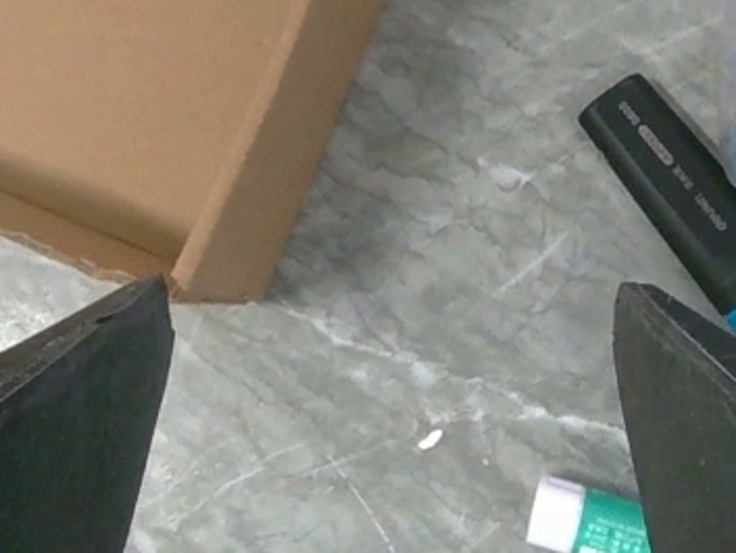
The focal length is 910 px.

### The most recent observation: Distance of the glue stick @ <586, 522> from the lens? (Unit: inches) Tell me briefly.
9.9 inches.

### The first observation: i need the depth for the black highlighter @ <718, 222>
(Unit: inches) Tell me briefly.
The black highlighter @ <718, 222> sits about 9.9 inches away.

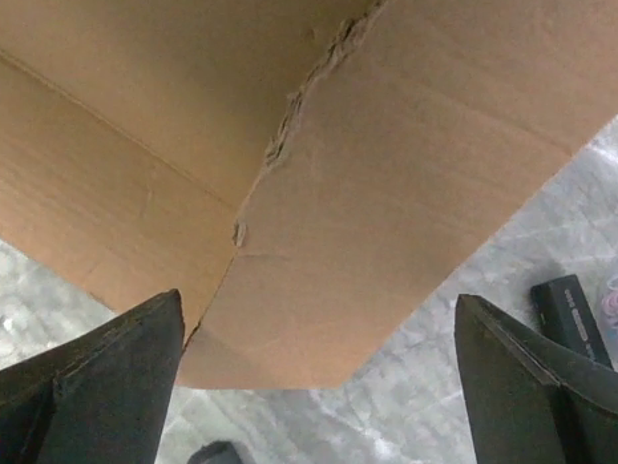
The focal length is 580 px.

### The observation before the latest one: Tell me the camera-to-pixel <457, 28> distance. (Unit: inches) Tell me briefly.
11.3 inches, roughly.

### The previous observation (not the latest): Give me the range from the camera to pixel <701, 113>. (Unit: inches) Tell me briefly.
Roughly 10.7 inches.

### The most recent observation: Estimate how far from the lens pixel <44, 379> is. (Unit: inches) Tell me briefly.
About 3.6 inches from the camera.

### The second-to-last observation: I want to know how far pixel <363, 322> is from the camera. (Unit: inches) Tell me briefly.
It's roughly 11.3 inches from the lens.

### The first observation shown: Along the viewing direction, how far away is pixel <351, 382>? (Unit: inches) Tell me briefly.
11.3 inches, roughly.

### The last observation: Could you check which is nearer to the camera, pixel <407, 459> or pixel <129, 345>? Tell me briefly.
The nearer one is pixel <129, 345>.

